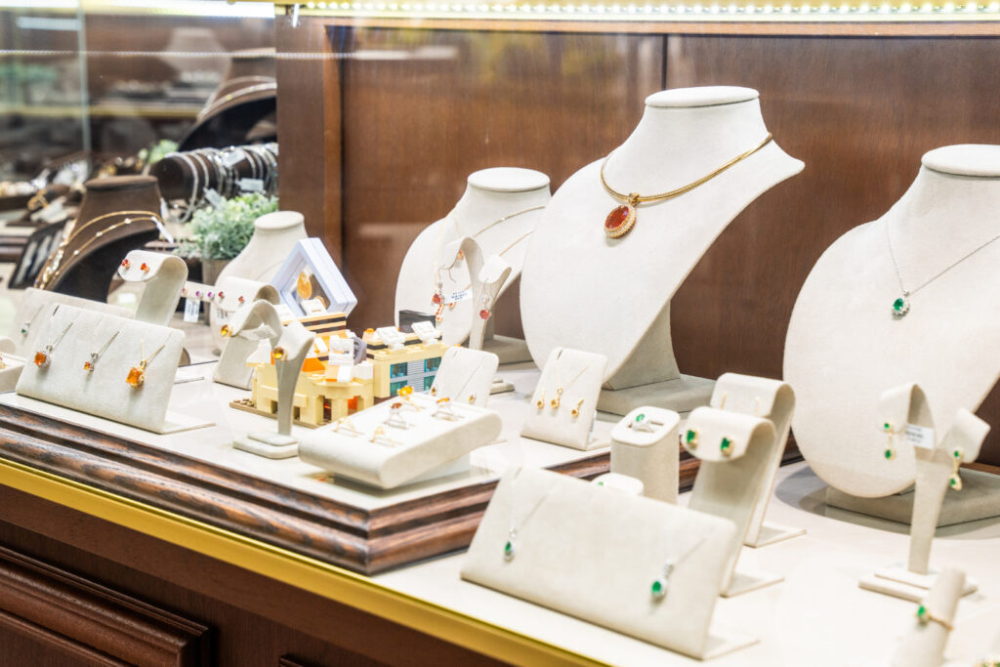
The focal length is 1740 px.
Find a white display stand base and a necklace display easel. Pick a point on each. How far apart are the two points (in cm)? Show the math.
White display stand base: at (659, 396), depth ~ 137.7 cm
Necklace display easel: at (650, 243), depth ~ 134.7 cm
Offset across the image ~ 12.0 cm
Depth offset = 137.7 - 134.7 = 3.0 cm
Distance = sqrt(offset across the image**2 + depth offset**2) = sqrt(12.0**2 + 3.0**2) = 12.4 cm
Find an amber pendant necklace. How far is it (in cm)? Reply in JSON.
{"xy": [633, 199], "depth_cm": 138.2}
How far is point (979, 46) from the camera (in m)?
1.317
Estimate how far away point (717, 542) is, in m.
0.998
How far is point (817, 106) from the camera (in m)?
1.409
